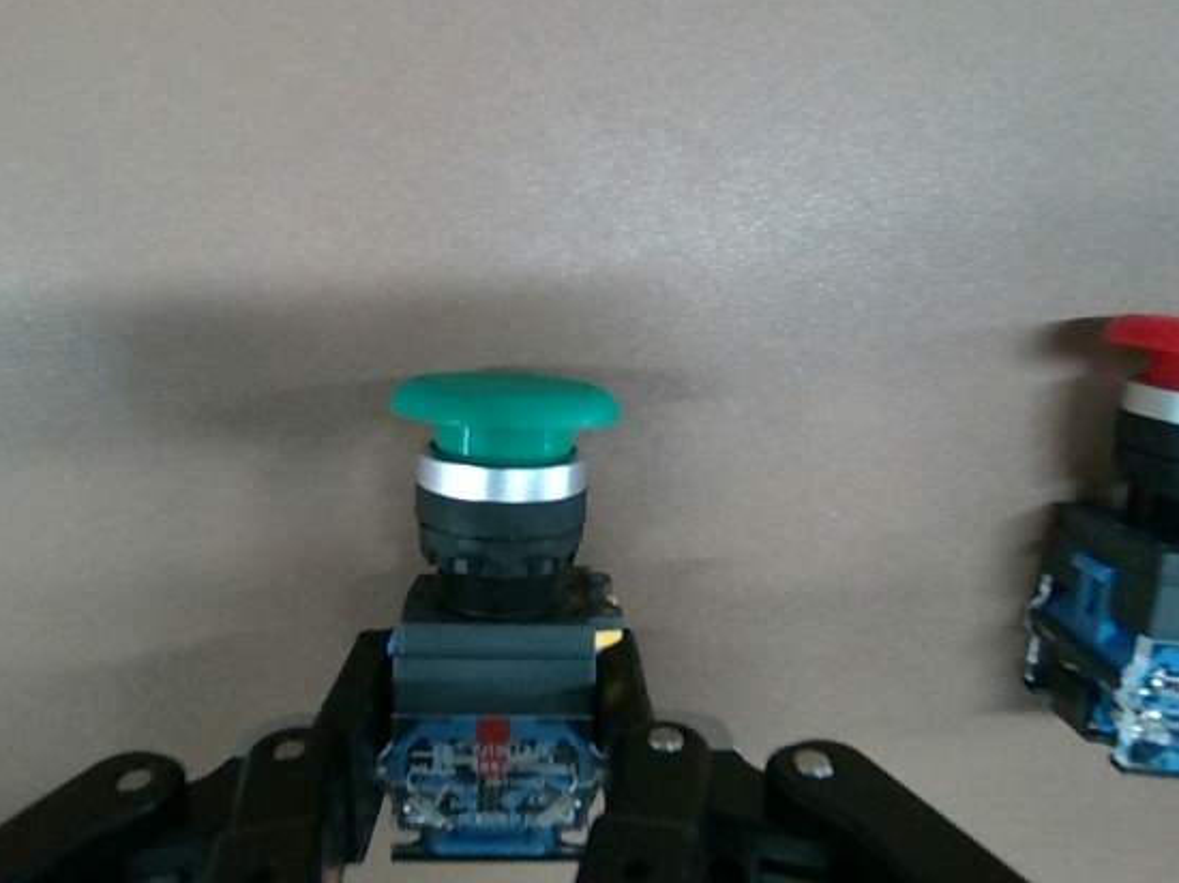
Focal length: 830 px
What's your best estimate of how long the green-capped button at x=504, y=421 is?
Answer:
Around 34 mm
